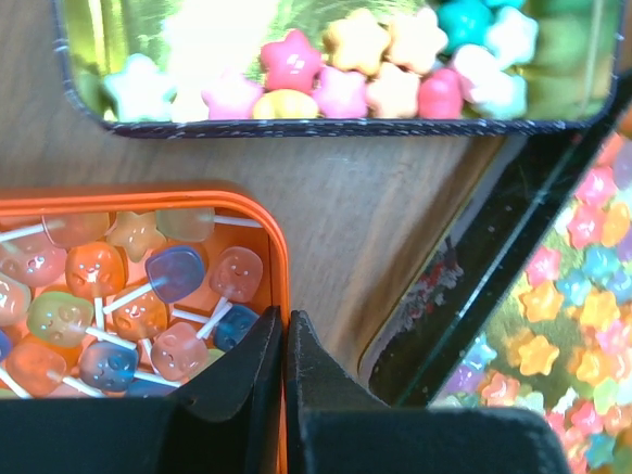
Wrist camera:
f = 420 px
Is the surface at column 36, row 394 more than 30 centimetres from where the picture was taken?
No.

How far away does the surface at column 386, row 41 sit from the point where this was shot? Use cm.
16.1

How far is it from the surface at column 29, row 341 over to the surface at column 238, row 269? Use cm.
8.1

